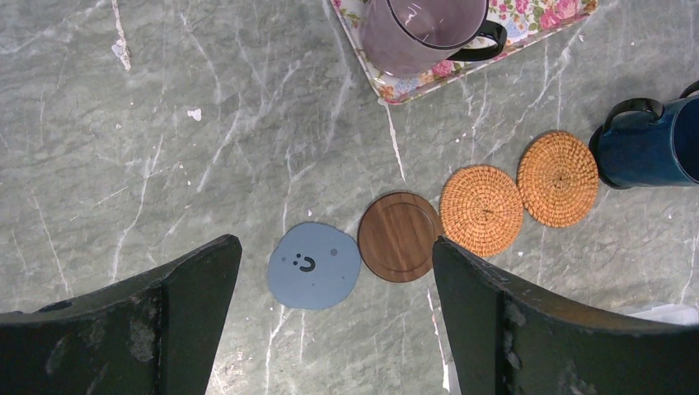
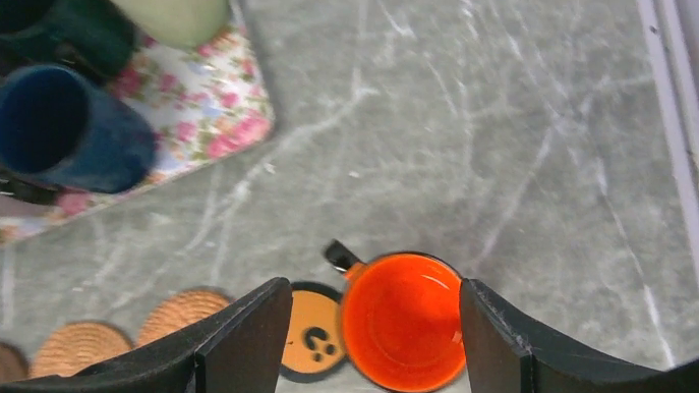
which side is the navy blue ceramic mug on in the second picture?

left

